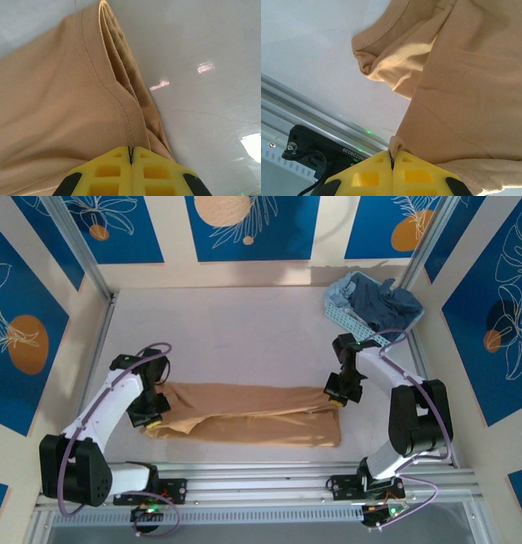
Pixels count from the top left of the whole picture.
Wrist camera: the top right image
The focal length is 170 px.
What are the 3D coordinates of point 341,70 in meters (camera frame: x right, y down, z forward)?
(-0.054, -0.029, 0.181)

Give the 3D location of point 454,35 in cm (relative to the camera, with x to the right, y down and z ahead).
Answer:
(5.2, -5.2, 13.9)

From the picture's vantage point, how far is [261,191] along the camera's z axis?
33.3 cm

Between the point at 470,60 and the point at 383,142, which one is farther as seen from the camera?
the point at 383,142

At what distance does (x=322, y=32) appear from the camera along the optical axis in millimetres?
164

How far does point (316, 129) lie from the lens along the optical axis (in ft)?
0.766

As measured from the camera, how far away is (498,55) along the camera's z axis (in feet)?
0.463

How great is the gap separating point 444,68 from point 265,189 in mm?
406

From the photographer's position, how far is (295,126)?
9.14 inches

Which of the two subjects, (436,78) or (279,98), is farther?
(279,98)

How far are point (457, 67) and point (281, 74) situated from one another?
0.654 feet

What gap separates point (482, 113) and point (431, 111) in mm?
48

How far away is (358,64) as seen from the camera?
158mm

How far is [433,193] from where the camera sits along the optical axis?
0.058 metres

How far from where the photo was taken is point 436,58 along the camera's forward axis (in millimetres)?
147

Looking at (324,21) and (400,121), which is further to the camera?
(400,121)

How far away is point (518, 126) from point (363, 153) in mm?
185
